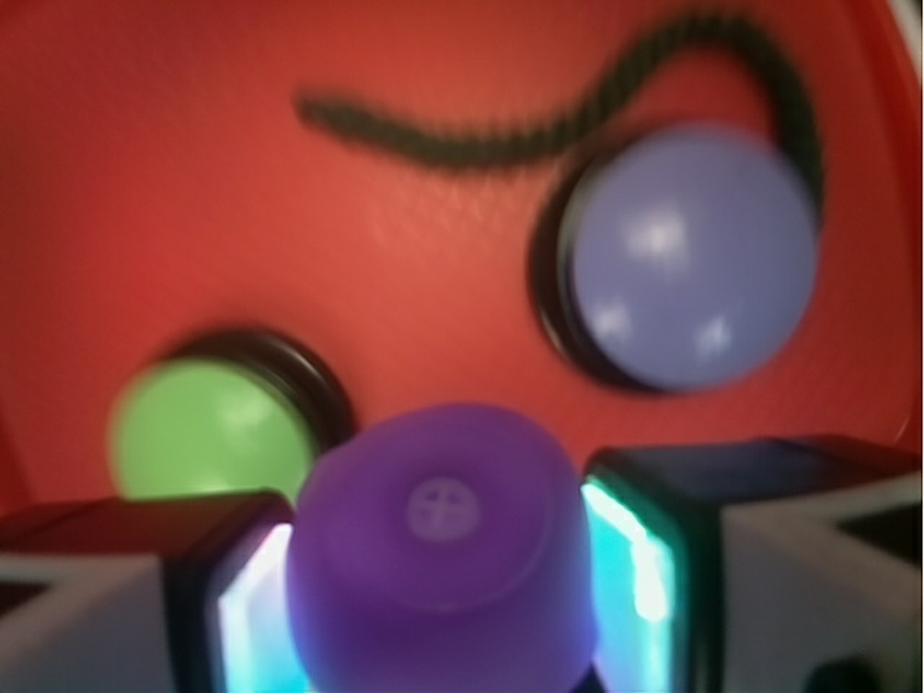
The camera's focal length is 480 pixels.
How wide does the purple button at pixel (687, 237) measure (cm)? Roughly is fine. Answer: 8 centimetres
Compute the depth of the purple button at pixel (687, 237) in camera coordinates. Answer in cm. Roughly is fine. Answer: 13 centimetres
